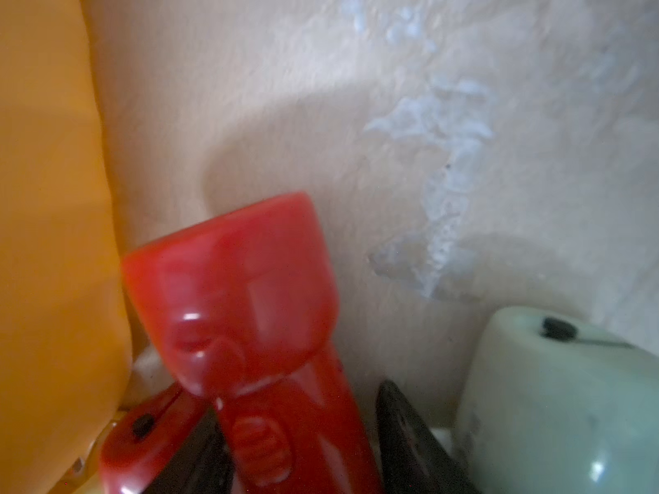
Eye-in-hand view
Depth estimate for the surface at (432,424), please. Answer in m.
Estimated at 0.100 m.
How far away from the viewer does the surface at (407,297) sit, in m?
Looks like 0.090 m.
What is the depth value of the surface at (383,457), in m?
I'd estimate 0.087 m.
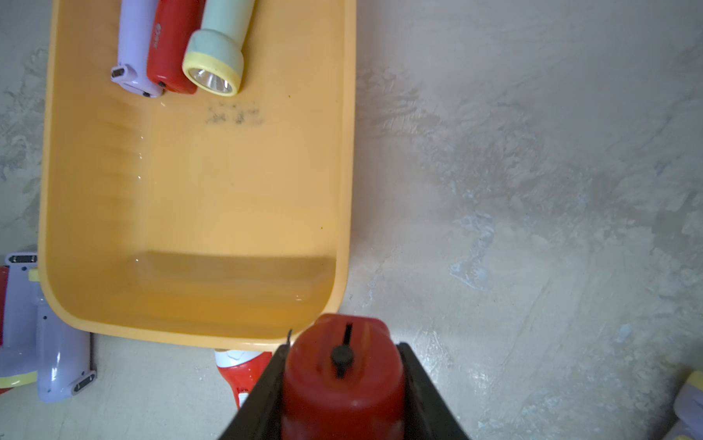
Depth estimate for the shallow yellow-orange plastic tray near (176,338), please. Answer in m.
Estimated at 0.176 m.
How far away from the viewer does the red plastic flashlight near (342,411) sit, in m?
Looks like 0.066 m.
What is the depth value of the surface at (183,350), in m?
I'd estimate 0.260 m.
